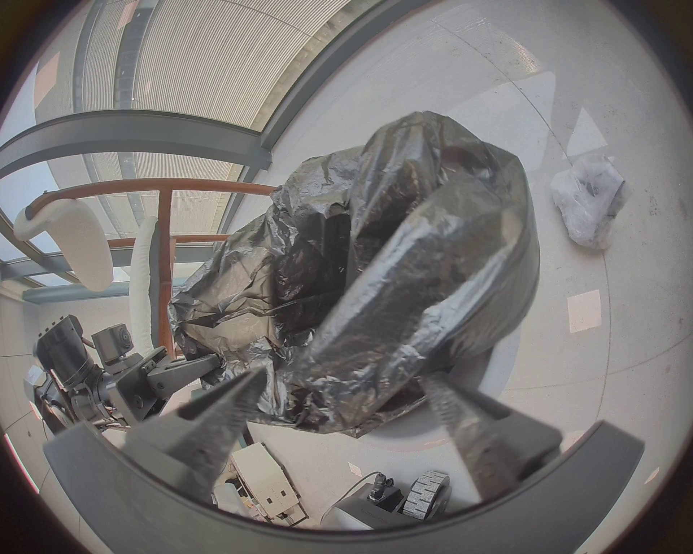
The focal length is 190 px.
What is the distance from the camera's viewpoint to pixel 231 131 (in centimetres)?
55.4

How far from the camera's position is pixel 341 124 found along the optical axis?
41.3 centimetres

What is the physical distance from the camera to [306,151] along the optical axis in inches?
20.48

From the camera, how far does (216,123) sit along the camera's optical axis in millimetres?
507

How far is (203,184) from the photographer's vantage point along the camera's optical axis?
1.028 feet

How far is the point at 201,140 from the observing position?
47.2 cm

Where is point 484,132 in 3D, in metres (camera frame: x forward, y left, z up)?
(0.216, -0.232, 0.239)

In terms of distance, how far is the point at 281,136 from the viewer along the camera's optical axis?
2.046 ft

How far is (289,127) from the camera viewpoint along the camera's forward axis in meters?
0.583

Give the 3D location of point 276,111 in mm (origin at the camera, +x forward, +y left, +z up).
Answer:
(550, 271, 641)

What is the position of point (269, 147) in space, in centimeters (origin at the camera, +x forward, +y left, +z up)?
(65.9, 32.2, 54.4)

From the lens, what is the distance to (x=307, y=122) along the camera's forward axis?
50.8 centimetres
